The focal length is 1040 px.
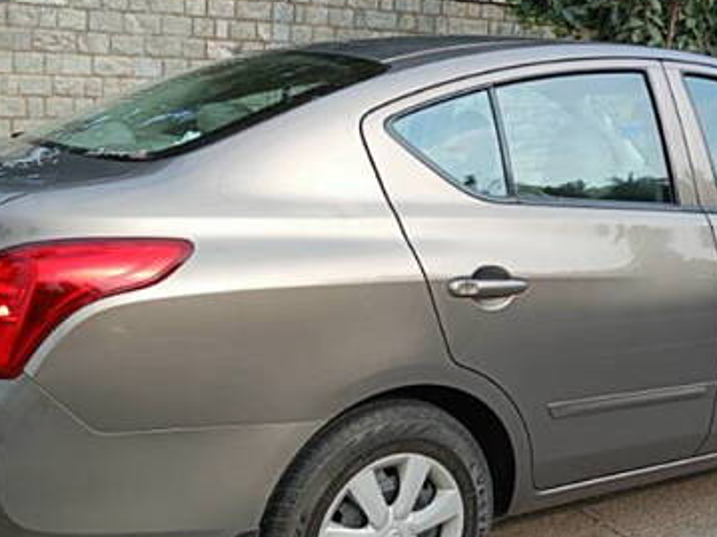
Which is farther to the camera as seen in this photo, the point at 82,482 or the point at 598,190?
the point at 598,190

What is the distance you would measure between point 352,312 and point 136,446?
57cm

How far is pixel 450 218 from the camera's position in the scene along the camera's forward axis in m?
2.66

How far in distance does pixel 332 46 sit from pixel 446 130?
2.24 feet

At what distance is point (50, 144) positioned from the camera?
9.60 ft

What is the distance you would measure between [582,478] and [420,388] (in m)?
0.67

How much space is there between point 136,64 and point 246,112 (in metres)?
7.21

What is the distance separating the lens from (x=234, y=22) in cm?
986

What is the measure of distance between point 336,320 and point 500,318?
18.9 inches

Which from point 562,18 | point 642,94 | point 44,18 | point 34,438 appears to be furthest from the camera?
point 44,18

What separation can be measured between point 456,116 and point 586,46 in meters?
0.62

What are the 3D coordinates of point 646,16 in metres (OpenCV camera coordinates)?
(1.82, -1.59, 6.42)

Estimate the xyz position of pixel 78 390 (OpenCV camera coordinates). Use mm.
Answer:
(-579, 252, 2217)

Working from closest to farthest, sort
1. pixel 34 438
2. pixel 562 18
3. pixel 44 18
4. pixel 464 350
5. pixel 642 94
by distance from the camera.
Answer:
1. pixel 34 438
2. pixel 464 350
3. pixel 642 94
4. pixel 562 18
5. pixel 44 18

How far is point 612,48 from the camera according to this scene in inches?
125

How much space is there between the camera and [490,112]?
285 cm

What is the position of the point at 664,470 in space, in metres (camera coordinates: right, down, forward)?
(0.94, 0.62, 3.18)

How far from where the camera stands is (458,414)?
2783mm

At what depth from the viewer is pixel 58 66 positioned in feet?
30.3

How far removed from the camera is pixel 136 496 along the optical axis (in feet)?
7.61

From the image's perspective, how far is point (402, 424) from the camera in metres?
2.58

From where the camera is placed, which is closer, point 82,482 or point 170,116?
point 82,482

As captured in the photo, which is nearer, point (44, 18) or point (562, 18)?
point (562, 18)
